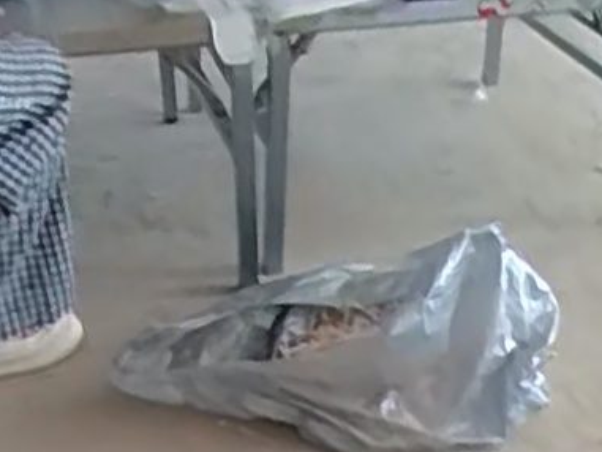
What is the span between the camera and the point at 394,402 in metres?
1.43

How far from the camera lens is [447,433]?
1.42m

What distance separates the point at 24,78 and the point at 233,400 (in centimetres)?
49.8

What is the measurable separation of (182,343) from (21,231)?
0.880 feet

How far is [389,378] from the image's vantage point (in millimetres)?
1414

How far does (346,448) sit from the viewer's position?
1423 millimetres

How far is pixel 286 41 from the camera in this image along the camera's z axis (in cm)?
159.8

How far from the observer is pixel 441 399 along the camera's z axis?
4.630ft

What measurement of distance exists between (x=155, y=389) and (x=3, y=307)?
0.25m

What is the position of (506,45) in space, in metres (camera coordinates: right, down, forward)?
(0.454, -0.397, 2.363)

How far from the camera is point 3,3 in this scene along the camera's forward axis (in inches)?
60.63

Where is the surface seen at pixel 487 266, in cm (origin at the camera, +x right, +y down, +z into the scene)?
(25.1, 5.4, 141.9)

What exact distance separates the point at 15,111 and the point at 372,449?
0.64 meters

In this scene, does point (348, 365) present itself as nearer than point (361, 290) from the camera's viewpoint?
Yes

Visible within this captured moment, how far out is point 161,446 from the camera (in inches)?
56.05

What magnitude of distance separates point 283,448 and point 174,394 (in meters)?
0.18

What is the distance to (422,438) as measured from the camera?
142.1 centimetres

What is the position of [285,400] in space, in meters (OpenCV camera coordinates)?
(-0.021, 0.235, 1.419)

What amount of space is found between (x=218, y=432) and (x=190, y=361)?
116 mm
